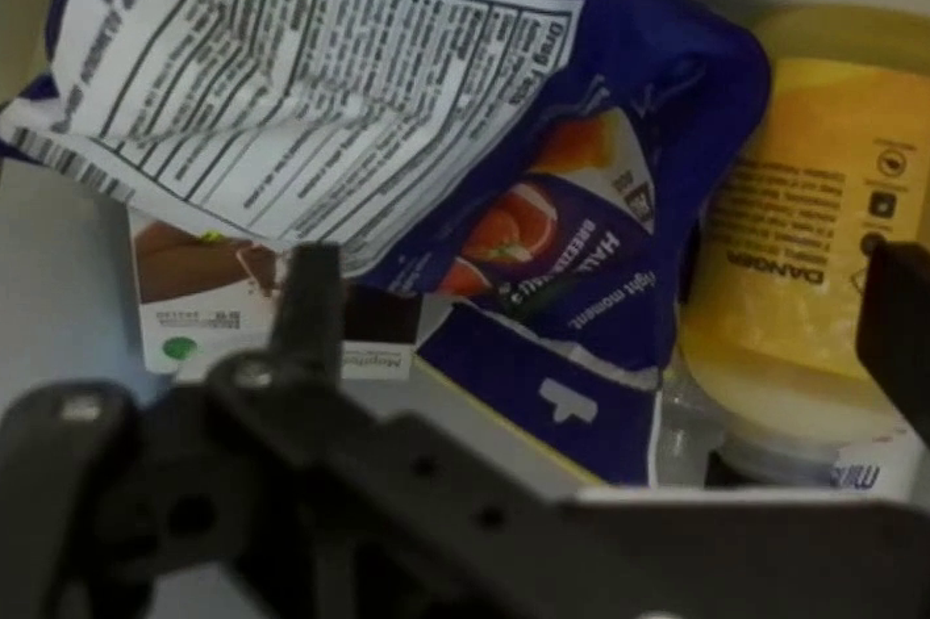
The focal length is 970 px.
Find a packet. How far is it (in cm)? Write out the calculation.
Location: (441, 96)
Opposite edges: (45, 36), (683, 239)
Span in pixels = √((683 − 45)² + (239 − 36)²) = 670 px
True span ≈ 13.8 cm
Distance from the camera = focal length × true span / span in pixels = 970 × 13.8 / 670 = 20.0 cm
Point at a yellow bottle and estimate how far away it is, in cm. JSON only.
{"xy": [850, 175], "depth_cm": 17.9}
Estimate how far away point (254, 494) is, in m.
0.116
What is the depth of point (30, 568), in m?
0.084
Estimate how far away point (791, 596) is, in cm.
8.4
